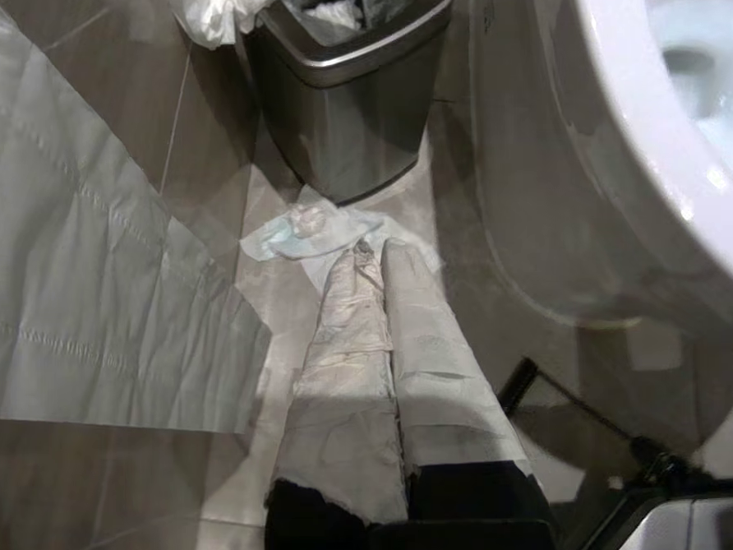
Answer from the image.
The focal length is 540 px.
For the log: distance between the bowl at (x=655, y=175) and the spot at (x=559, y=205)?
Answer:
The distance is about 14.9 cm.
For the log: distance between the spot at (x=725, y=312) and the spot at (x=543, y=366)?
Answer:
The distance is about 35.6 cm.
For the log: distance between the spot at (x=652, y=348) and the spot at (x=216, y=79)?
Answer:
The distance is about 61.1 cm.
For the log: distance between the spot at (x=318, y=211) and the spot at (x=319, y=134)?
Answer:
The distance is about 15.4 cm.
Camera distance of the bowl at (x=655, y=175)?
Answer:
32.1 cm from the camera.
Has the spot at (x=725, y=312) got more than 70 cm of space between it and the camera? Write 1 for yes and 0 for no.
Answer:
0
